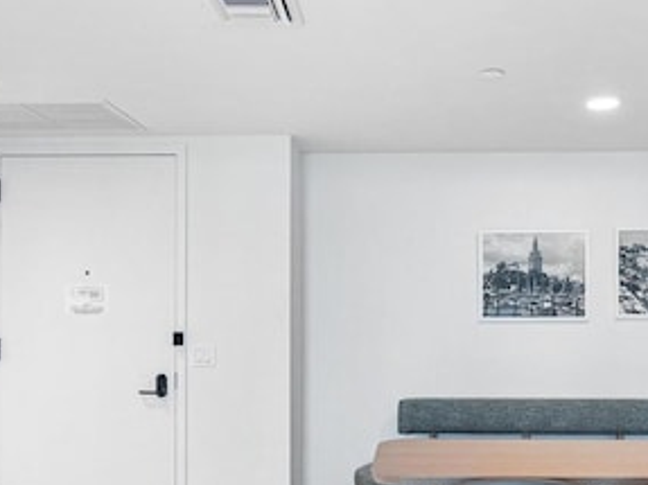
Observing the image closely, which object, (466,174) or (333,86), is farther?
(466,174)

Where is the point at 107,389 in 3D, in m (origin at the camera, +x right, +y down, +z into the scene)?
(-1.24, 0.87, 3.90)

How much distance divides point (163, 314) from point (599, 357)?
2.69 metres

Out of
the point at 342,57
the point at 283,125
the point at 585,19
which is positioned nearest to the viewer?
the point at 585,19

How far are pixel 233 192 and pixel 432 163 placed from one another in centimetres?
127

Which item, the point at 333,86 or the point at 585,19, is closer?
the point at 585,19

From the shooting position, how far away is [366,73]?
2.90 meters

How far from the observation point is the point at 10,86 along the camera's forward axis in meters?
3.24

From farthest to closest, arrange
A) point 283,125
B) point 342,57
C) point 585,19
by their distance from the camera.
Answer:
point 283,125 → point 342,57 → point 585,19

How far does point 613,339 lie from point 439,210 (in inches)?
54.5

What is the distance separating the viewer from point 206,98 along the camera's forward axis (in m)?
3.32

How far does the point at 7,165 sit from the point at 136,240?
2.77 feet

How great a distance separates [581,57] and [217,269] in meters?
2.27

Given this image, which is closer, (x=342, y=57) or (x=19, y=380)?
(x=342, y=57)

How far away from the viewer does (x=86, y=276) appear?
400 cm

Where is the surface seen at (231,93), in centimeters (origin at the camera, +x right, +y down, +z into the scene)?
(-41, -67, 324)

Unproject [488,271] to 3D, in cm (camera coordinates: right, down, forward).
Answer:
(107, 20, 413)

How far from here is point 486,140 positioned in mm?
3915

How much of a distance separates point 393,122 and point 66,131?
184 cm

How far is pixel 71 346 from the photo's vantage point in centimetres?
396

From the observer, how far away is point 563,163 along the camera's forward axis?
4135 millimetres

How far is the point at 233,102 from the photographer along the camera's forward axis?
338 cm

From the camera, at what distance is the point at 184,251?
395 cm
